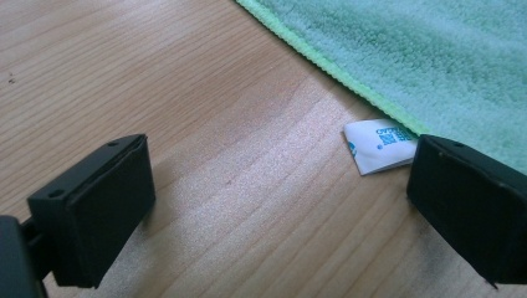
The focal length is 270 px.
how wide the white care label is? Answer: 2.4cm.
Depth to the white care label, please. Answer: 10.3cm.
